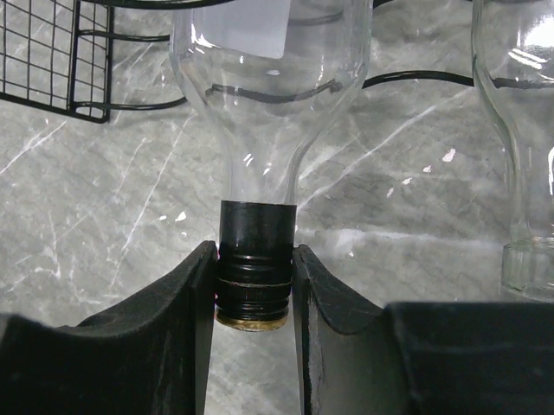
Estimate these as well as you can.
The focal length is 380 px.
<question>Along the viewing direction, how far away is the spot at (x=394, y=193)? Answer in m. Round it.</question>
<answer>Approximately 0.18 m</answer>
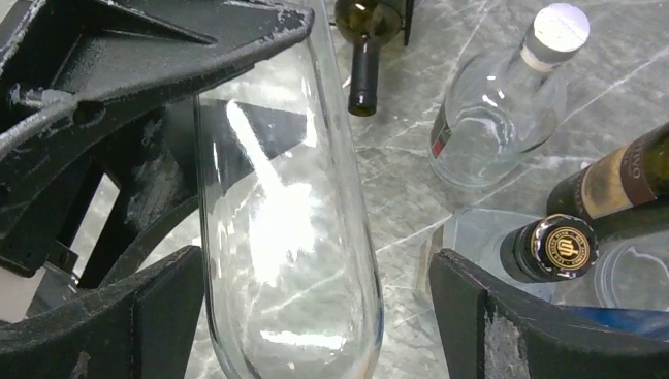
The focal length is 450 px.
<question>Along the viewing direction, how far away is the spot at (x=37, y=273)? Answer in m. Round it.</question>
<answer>Approximately 0.17 m</answer>
